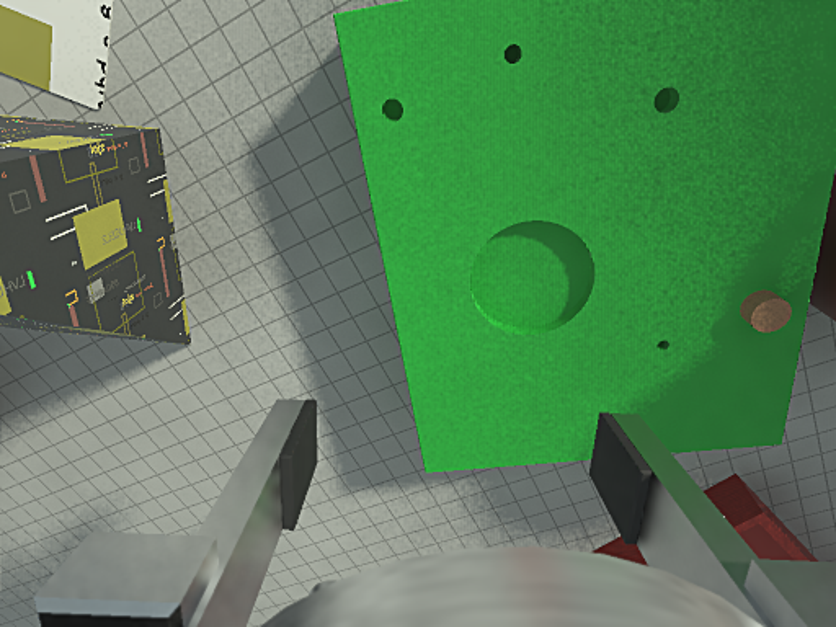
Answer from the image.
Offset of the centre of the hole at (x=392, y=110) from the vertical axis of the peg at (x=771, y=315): 0.14 meters
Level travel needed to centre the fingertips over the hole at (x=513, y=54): 0.08 meters
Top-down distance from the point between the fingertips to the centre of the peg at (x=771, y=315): 0.11 meters
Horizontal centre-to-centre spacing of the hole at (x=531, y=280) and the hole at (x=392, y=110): 0.07 meters
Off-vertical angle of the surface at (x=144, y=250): 0 degrees
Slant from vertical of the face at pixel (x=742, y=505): 0 degrees
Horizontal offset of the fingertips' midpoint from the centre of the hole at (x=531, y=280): 0.03 meters
